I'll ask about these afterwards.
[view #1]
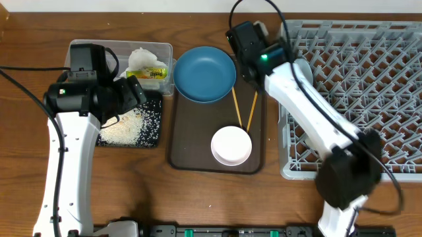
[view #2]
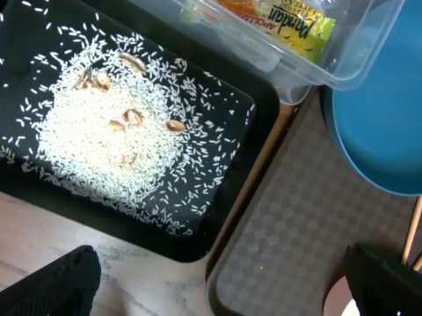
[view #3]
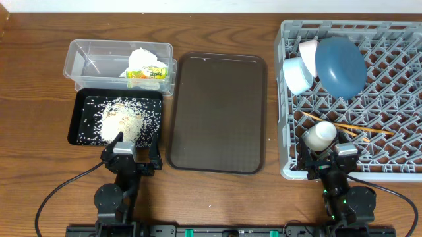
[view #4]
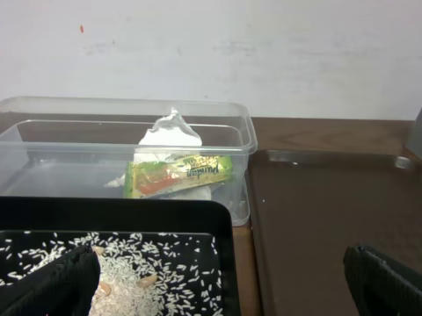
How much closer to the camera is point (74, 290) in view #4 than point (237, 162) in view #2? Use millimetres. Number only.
219
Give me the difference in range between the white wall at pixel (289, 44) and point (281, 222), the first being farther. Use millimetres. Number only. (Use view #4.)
206
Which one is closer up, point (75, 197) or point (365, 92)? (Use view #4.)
point (75, 197)
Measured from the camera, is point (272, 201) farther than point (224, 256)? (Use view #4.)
Yes
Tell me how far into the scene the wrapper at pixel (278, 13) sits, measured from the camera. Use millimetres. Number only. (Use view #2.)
260
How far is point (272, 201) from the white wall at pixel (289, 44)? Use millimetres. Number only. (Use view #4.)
336
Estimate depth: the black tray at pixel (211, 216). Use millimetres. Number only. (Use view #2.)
301
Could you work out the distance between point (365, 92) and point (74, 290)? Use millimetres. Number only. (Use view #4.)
671
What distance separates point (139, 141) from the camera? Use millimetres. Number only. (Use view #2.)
286
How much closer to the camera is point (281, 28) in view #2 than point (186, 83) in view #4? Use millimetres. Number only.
319
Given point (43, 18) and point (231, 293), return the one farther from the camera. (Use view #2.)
point (231, 293)
